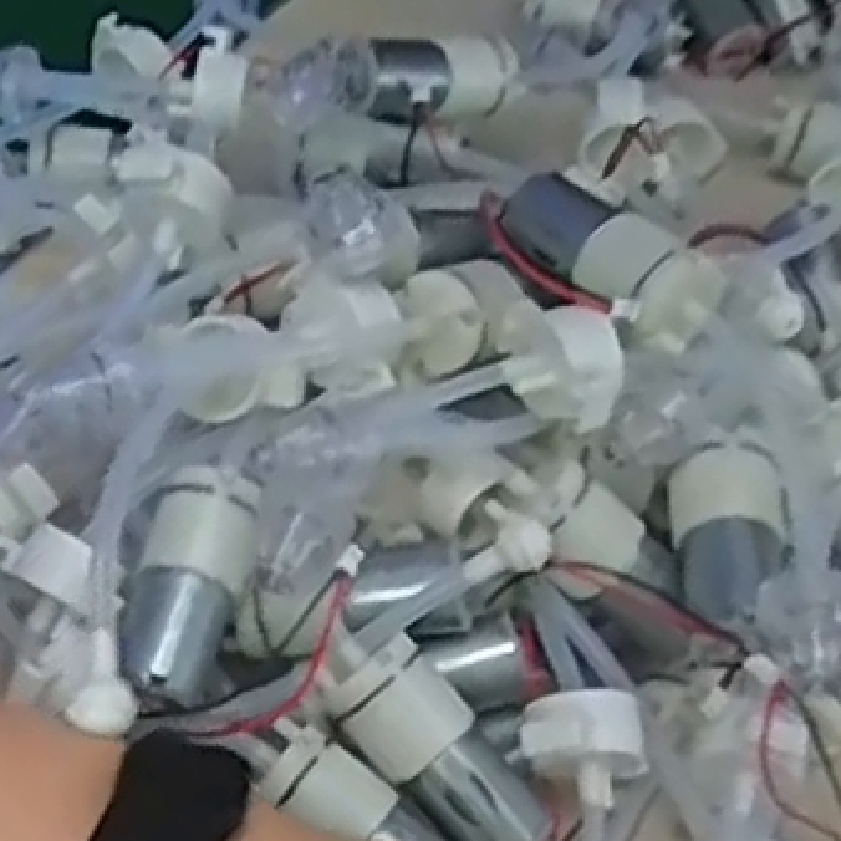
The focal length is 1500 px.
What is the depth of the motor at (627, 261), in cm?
38.8
